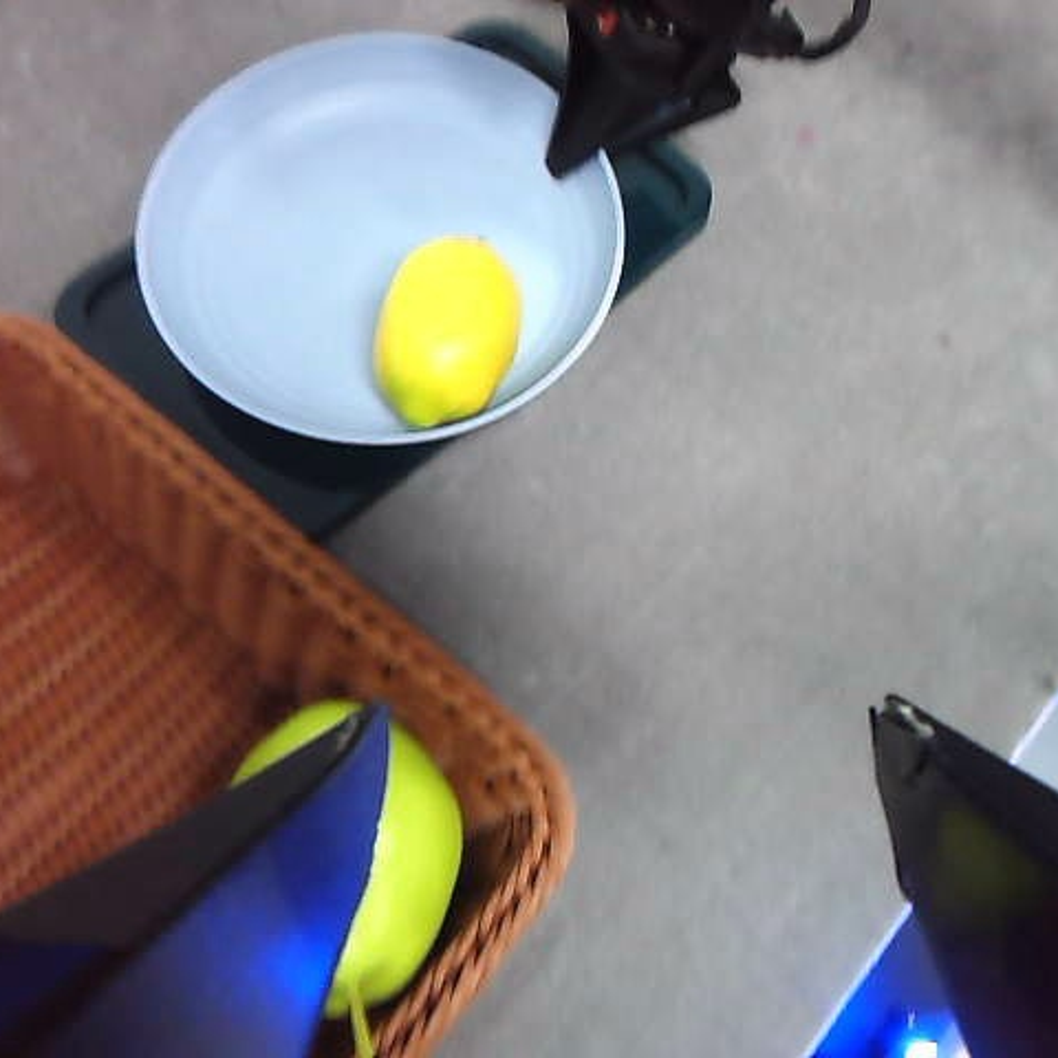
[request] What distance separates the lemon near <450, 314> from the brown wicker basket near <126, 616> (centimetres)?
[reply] approx 16.6 centimetres
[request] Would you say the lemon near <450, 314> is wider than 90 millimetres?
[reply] no
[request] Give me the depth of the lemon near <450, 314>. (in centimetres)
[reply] 38.8 centimetres.
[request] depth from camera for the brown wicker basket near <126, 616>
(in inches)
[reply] It's about 14.7 inches away.
